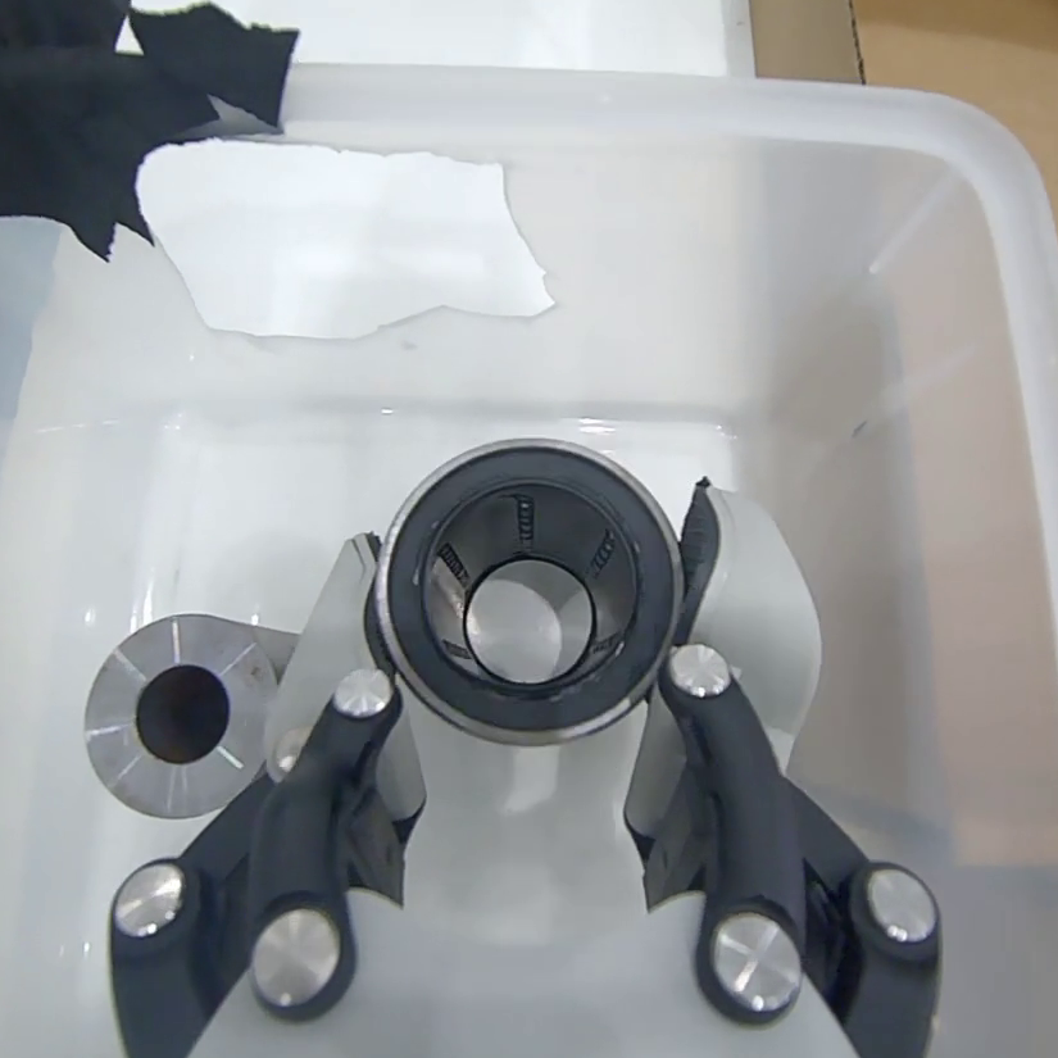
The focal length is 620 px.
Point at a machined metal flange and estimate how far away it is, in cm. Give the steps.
Pixel: (126, 685)
Edge pixels: (154, 816), (205, 615)
Size in the image = sqrt((205 - 154)^2 + (816 - 615)^2) = 207 px
Physical size ≈ 3.8 cm
Distance = focal length * physical size / size in the image = 620 * 3.8 / 207 = 11.4 cm
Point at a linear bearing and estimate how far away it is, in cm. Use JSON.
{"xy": [412, 582], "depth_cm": 10.6}
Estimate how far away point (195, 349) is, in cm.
15.5
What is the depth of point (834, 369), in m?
0.134
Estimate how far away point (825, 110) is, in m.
0.091
